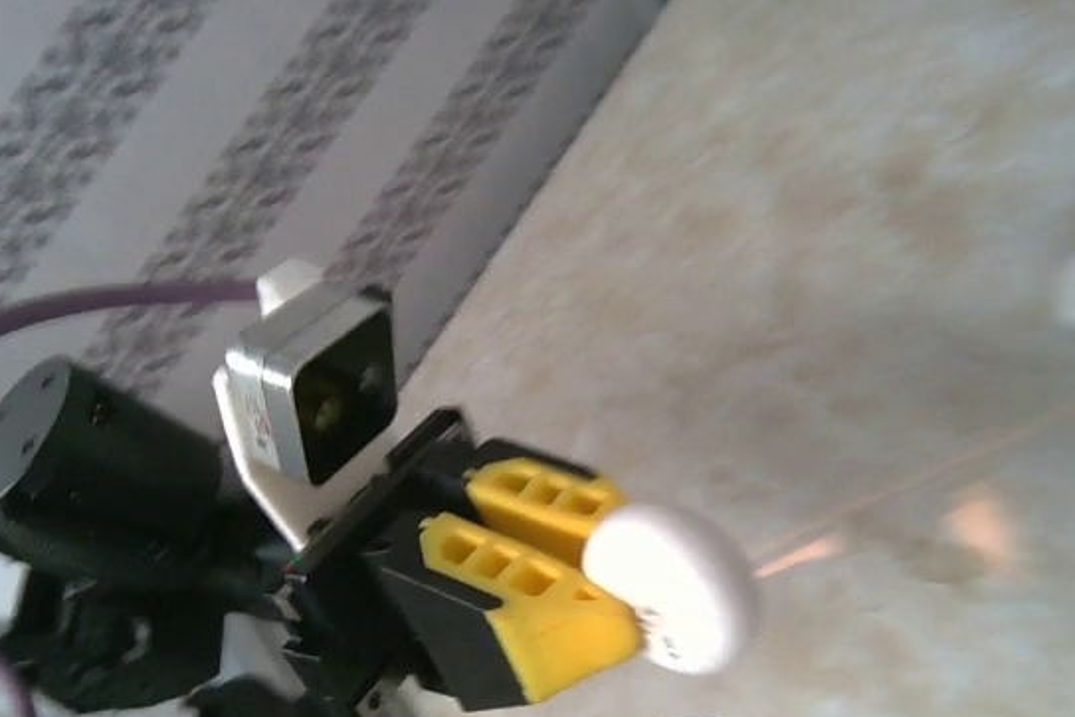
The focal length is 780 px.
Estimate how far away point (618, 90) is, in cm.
76.4
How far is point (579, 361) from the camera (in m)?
0.633
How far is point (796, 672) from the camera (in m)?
0.422
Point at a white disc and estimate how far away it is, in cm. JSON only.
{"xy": [666, 561], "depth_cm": 19.0}
